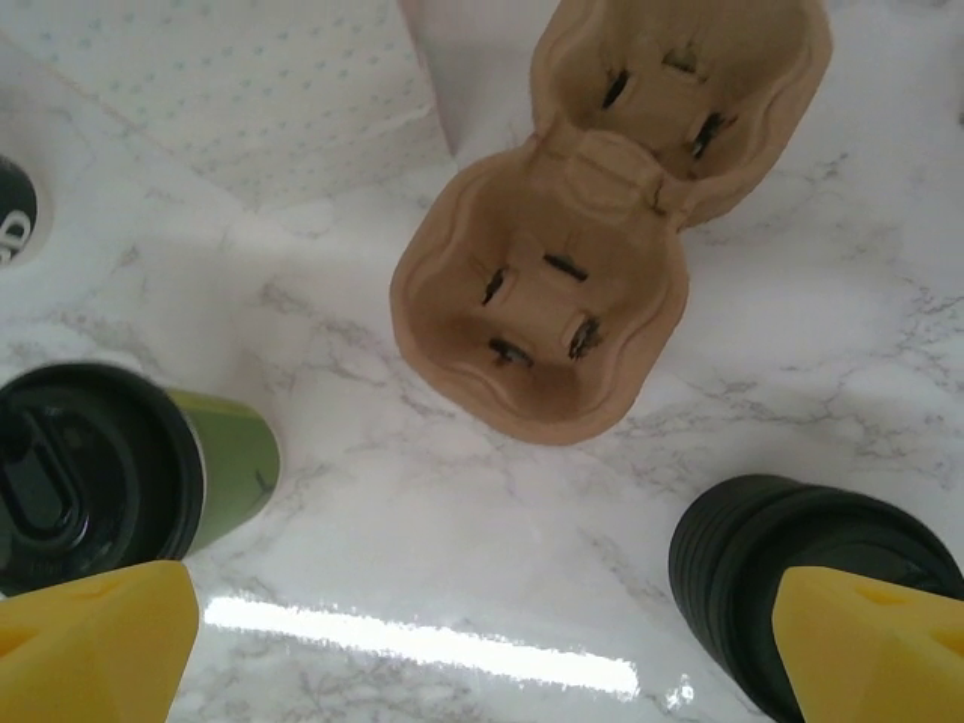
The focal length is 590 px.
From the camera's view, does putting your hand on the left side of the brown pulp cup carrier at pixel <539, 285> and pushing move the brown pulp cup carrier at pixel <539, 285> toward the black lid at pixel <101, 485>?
no

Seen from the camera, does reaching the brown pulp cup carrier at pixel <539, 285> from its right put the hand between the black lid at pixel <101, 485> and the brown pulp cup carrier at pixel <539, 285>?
no

